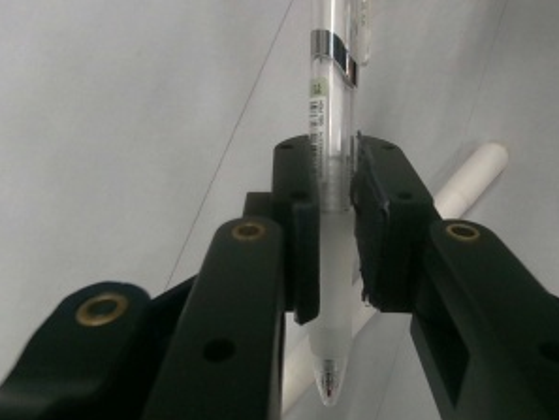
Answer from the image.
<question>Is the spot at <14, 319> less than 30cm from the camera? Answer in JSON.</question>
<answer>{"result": true}</answer>
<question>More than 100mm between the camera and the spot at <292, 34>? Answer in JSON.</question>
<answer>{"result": true}</answer>
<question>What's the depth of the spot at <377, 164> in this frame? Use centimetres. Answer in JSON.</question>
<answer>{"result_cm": 9.4}</answer>
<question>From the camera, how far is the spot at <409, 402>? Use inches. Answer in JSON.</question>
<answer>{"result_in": 5.9}</answer>
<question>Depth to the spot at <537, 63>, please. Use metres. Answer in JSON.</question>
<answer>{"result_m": 0.175}</answer>
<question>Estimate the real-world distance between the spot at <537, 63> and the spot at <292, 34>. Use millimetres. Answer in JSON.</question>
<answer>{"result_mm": 110}</answer>
